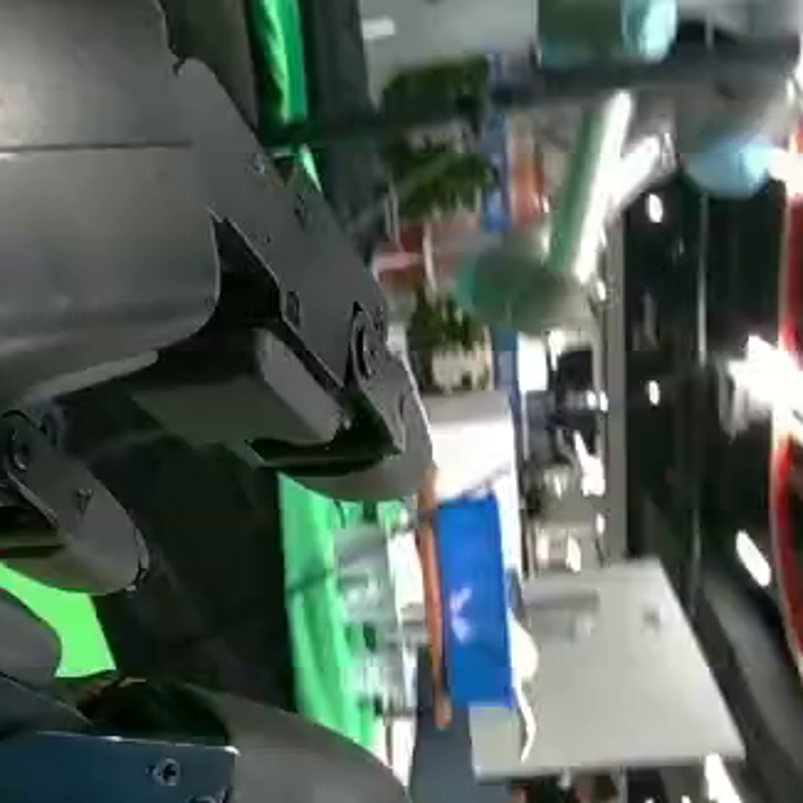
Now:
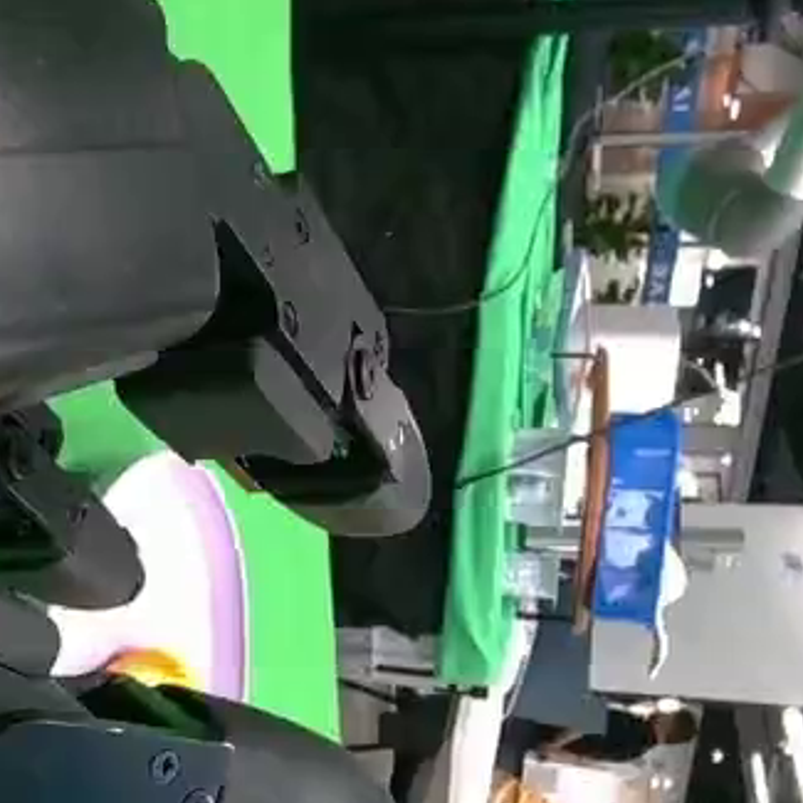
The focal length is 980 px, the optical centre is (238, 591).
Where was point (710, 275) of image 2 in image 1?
[553, 358]
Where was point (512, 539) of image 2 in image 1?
[357, 638]
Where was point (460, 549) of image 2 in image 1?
[302, 658]
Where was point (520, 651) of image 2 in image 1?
[406, 743]
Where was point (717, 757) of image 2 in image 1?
out of view
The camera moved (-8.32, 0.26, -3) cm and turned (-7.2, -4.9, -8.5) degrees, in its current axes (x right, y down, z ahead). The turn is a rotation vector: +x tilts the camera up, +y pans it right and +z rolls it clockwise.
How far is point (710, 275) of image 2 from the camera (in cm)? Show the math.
Same point in image 1: (553, 358)
Lens distortion: small
Corrected for the turn = (553, 358) rotated by (7.2, 4.9, 8.5) degrees = (705, 273)
Shift in x = 705 - 710 = -5 px, too small to triangulate
Estimated depth: about 600.4 cm
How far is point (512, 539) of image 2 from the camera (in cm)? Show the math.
Same point in image 1: (357, 638)
Lens distortion: small
Corrected for the turn = (357, 638) rotated by (7.2, 4.9, 8.5) degrees = (444, 538)
Shift in x = 444 - 512 = -68 px
Pixels from centre = 444 - 238 = 206 px
Depth = (focal length * move right - pixels from centre * move ahead) / shift = (980 * (-8.32) - 206 * (-3)) / (-68) = (-8153.6 - (-618)) / (-68) = -7535.6 / (-68) = 110.8 cm
